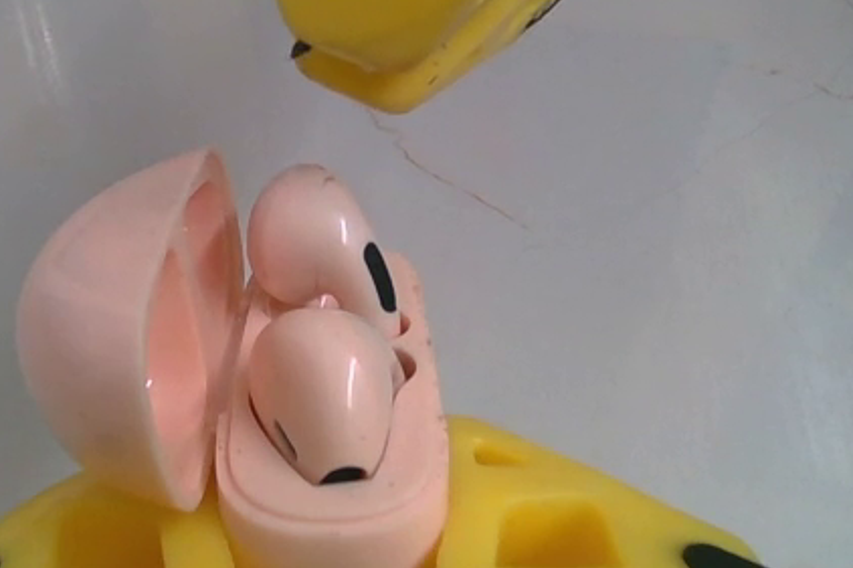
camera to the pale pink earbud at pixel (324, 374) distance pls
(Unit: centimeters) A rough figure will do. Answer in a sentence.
The pale pink earbud at pixel (324, 374) has a depth from the camera of 7 cm.
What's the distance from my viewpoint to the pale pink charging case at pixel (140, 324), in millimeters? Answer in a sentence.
The pale pink charging case at pixel (140, 324) has a depth from the camera of 61 mm.
